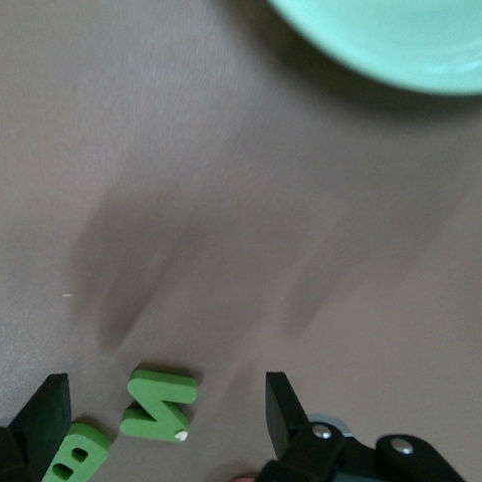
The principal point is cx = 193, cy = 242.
From the gripper camera's point of view, where exactly is the green letter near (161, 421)? Please answer with x, y, z in cm using the axes x right, y down, z forward.
Answer: [-1.5, 8.4, 18.1]
